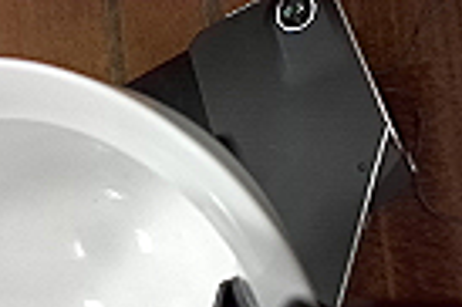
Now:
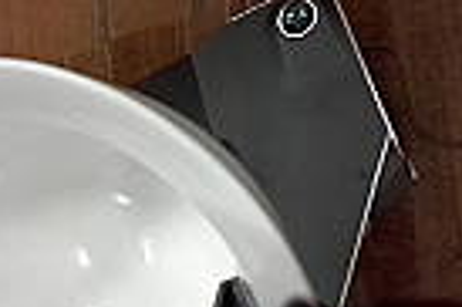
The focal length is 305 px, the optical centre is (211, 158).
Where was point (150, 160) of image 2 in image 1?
moved
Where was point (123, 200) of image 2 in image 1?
moved
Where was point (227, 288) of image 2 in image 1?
on the gripper
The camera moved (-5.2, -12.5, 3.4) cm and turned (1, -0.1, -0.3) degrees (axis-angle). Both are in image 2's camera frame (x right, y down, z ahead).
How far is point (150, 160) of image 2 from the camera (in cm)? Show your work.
In image 1: it moved, so can't triangulate
Depth by eye ≈ 12.7 cm
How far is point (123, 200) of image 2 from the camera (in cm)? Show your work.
In image 1: it moved, so can't triangulate
Depth by eye ≈ 16.0 cm
